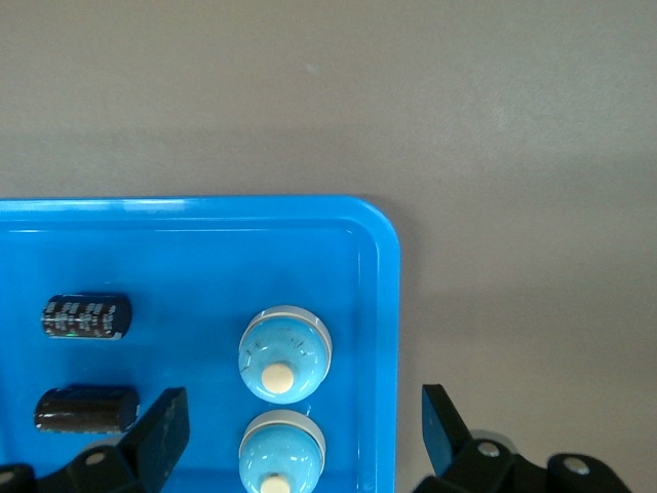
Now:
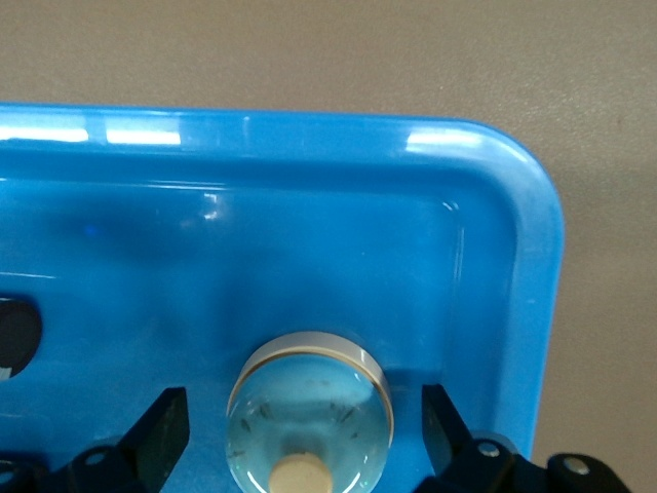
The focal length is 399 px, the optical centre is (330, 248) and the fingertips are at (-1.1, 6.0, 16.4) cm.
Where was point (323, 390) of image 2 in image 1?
[287, 332]
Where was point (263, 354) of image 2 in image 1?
[256, 318]
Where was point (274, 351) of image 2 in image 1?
[262, 316]
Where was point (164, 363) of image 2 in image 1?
[202, 328]
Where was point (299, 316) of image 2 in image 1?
[275, 297]
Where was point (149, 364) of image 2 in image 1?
[193, 329]
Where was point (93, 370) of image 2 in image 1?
[162, 335]
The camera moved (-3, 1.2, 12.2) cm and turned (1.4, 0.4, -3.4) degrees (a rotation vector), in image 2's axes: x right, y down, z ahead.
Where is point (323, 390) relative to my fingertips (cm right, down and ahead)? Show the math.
In image 1: (287, 332)
Lens distortion: small
Corrected for the turn = (287, 332) rotated by (-1.4, -0.4, 3.4) degrees = (279, 339)
Disparity in y = 339 − 390 = -51 px
Pixels from centre = 339 − 248 = 91 px
Depth = (focal length × move down − pixels from centre × move ahead) / disparity = (399 × 1.2 − 91 × 12.2) / (-51) = (478.8 − 1110.2) / (-51) = -631.4 / (-51) = 12.4 cm
Right of the camera = (x − centre x) × depth / focal length = (323 − 330) × 12.4 / 399 = -0.2 cm
Down from the camera = (y − centre y) × depth / focal length = (390 − 248) × 12.4 / 399 = 4.4 cm
Offset = (right, down, depth) − fingertips = (-0.2, 4.4, 12.4) − (-1.1, 6.0, 16.4) = (0.9, -1.6, -4.0) cm
If I closed now, would that point be between the fingertips? no
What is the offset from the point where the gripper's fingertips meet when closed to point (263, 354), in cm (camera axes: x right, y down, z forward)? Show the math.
In image 1: (256, 318)
Lens distortion: small
Corrected for the turn = (256, 318) rotated by (-1.4, -0.4, 3.4) degrees = (248, 324)
Disparity in y = 324 − 354 = -30 px
Pixels from centre = 324 − 248 = 76 px
Depth = (focal length × move down − pixels from centre × move ahead) / disparity = (399 × 1.2 − 76 × 12.2) / (-30) = (478.8 − 927.2) / (-30) = -448.4 / (-30) = 14.9 cm
Right of the camera = (x − centre x) × depth / focal length = (263 − 330) × 14.9 / 399 = -2.5 cm
Down from the camera = (y − centre y) × depth / focal length = (354 − 248) × 14.9 / 399 = 4.0 cm
Offset = (right, down, depth) − fingertips = (-2.5, 4.0, 14.9) − (-1.1, 6.0, 16.4) = (-1.4, -2.0, -1.5) cm
If I closed now, would that point be between the fingertips? no
